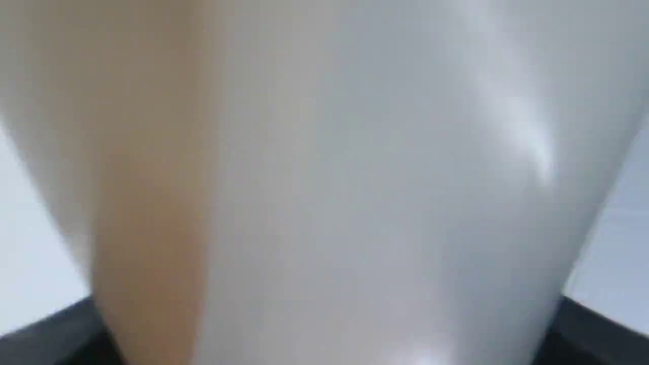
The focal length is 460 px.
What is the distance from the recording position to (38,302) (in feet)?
1.155

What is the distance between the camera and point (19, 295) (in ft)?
1.089

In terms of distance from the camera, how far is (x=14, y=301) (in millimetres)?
329
